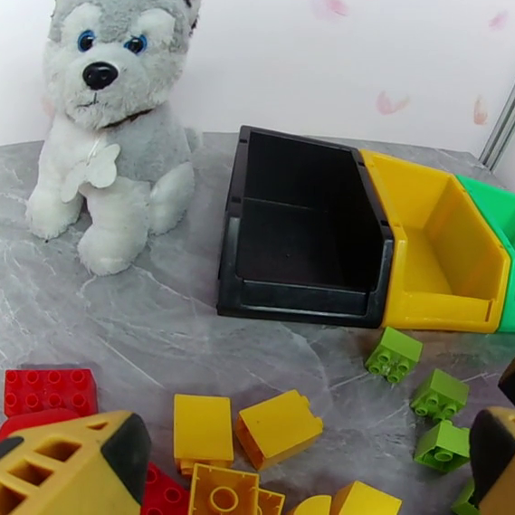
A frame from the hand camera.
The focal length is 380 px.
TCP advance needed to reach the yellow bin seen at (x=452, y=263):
27 centimeters.
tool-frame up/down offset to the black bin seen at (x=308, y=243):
8 centimeters down.
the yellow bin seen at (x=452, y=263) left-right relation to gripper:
Right.
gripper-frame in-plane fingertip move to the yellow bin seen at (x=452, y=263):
15 centimeters right, 10 centimeters down.
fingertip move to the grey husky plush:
13 centimeters left, 4 centimeters up, 17 centimeters forward.
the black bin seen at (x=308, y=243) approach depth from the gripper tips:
27 centimeters.
